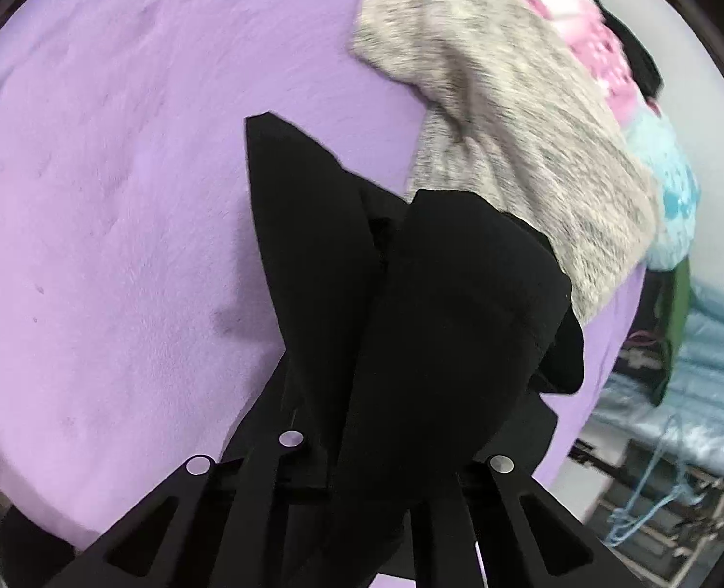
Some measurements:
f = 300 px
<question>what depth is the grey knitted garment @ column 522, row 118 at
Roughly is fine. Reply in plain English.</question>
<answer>From the lens, the grey knitted garment @ column 522, row 118 is about 20 centimeters away.</answer>
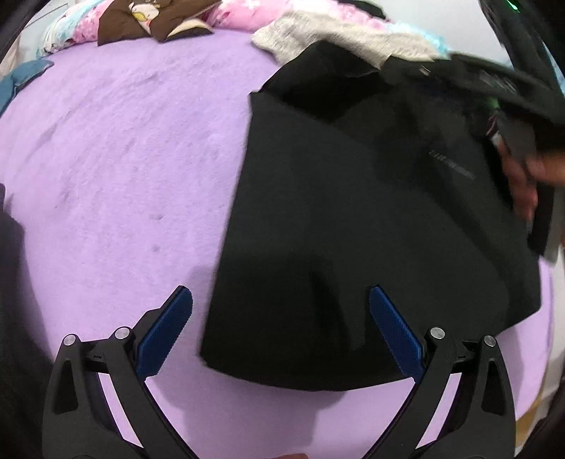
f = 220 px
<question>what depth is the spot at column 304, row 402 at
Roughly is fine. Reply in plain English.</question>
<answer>From the lens, the spot at column 304, row 402 is about 14 centimeters away.</answer>
